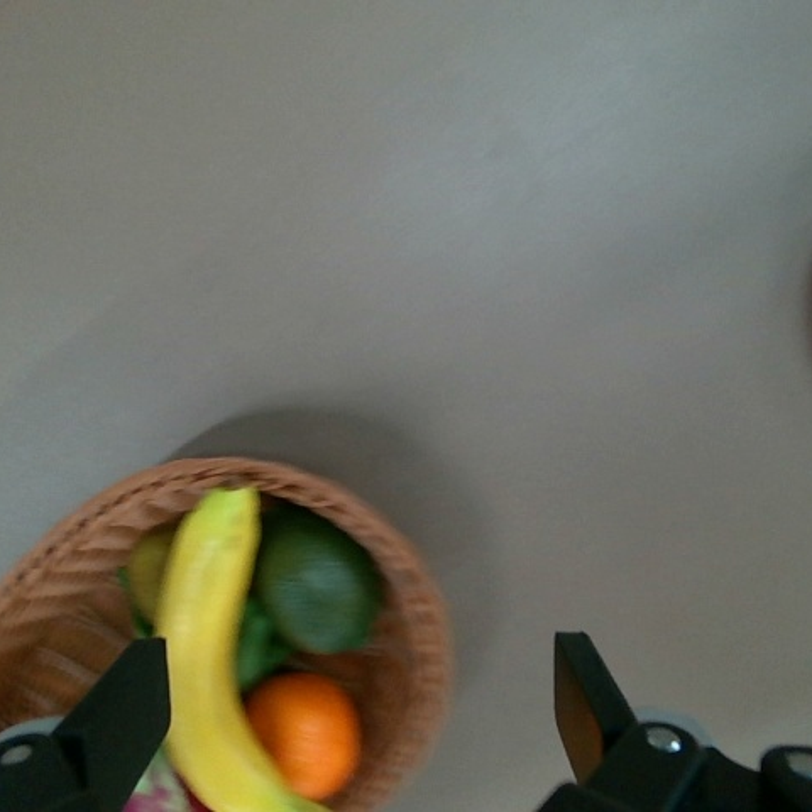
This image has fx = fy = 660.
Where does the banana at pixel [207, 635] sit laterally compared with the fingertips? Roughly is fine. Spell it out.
Left by nine centimetres

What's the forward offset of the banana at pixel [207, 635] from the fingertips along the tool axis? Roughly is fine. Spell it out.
Sixteen centimetres

